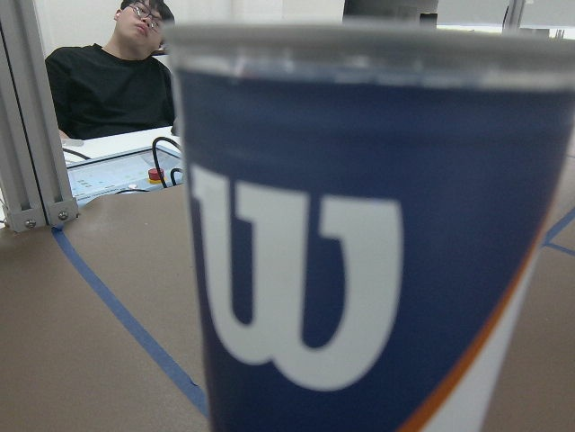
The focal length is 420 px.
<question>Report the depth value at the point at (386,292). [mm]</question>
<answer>Approximately 129 millimetres.</answer>
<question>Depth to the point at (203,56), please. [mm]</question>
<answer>Approximately 142 millimetres.</answer>
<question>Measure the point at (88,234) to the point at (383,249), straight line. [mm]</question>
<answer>Approximately 403 millimetres.</answer>
